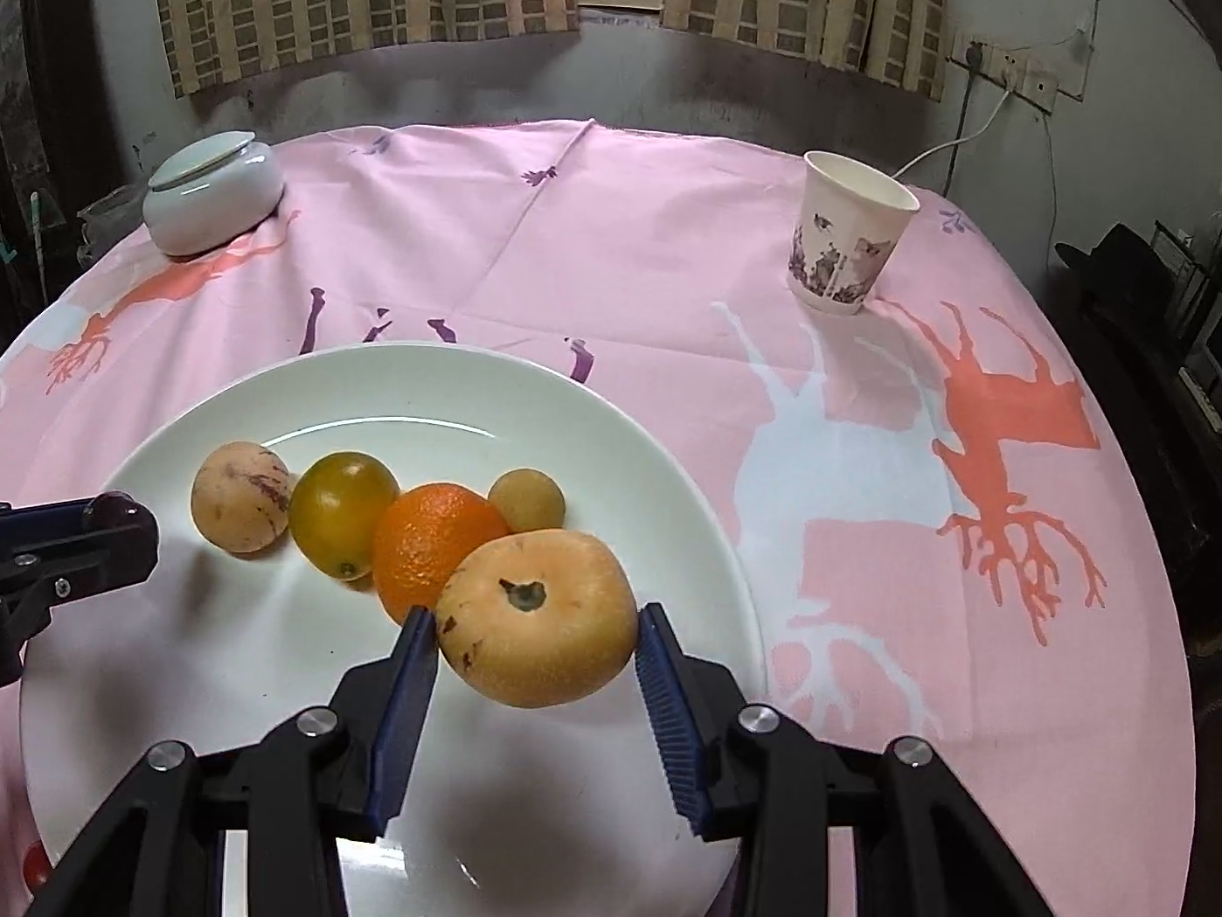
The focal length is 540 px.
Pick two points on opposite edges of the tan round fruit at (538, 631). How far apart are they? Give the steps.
Physical size: about 4.1 cm
Endpoints: (524, 532), (550, 706)
Apparent size = sqrt((550 - 524)^2 + (706 - 532)^2) = 176 px
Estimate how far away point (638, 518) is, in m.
0.17
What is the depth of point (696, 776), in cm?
6.8
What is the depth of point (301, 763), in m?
0.06
